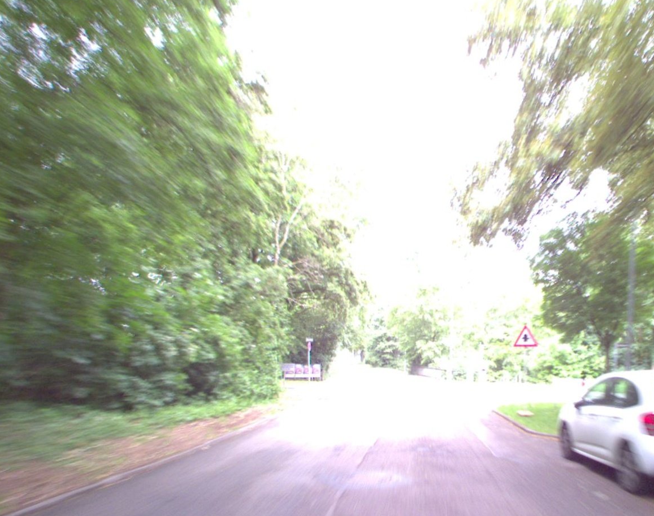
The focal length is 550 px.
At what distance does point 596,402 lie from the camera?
721 cm

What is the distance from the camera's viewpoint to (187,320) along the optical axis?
50.8 feet

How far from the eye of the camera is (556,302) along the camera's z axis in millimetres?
19943

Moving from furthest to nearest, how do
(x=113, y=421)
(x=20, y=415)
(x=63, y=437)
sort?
(x=113, y=421) > (x=20, y=415) > (x=63, y=437)

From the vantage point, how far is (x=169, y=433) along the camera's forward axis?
1165 centimetres

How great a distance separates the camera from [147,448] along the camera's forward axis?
9.85 meters

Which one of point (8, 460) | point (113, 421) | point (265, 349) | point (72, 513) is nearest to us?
point (72, 513)

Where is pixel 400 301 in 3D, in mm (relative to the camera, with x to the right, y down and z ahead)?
(7993, 4442, 58133)

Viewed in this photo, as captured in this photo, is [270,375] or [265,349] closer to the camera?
[265,349]

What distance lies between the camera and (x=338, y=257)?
84.8ft

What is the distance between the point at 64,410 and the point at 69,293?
2.33 m

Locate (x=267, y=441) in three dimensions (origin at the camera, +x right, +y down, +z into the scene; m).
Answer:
(-1.22, 3.75, 11.27)

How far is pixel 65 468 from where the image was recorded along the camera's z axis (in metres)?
8.04

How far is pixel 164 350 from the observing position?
13.5 m

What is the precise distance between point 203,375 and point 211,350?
1.62m

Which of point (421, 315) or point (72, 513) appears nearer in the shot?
point (72, 513)

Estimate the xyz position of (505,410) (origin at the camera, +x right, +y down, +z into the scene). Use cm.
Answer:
(596, 493, 1710)

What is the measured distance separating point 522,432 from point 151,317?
386 inches

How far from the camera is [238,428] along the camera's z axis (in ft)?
43.8

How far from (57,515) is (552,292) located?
19.7 meters

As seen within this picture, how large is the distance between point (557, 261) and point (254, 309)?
445 inches

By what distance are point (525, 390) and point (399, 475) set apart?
27884 millimetres

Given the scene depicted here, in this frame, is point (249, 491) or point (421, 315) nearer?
point (249, 491)
